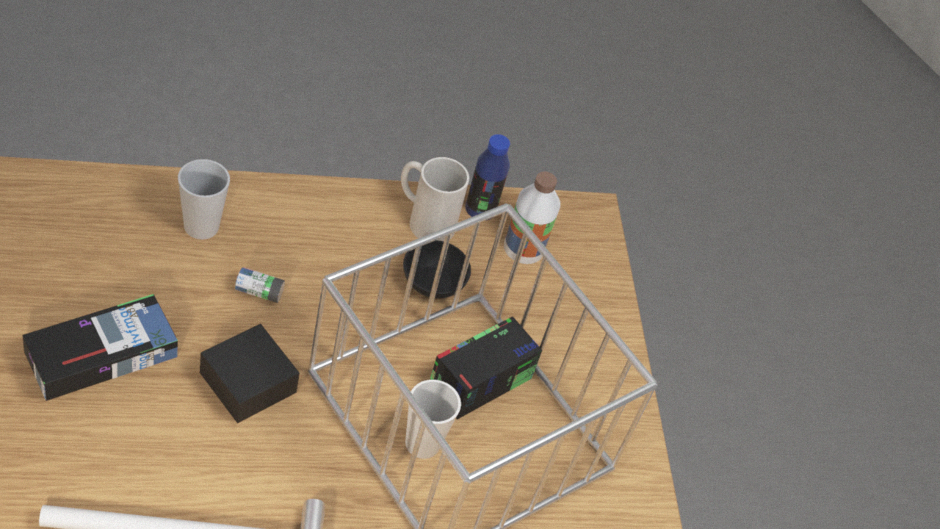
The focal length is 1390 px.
Straight-line distance, the mug at (435, 195) to the battery at (260, 284): 0.28 meters.
A straight line from the cup at (203, 197) to the spot at (888, 378) would be 1.94 meters long.
From the look of it, the mug at (435, 195) is 1.96 meters from the camera.
Of the two, the spot at (897, 12) and the cup at (203, 197), the one nearest the camera is the cup at (203, 197).
The range from the camera to the battery at (260, 284) is 1.90 meters.
The box at (100, 347) sits 1.78 meters from the camera.
In this image, the depth of the spot at (104, 92) is roughly 3.36 meters.
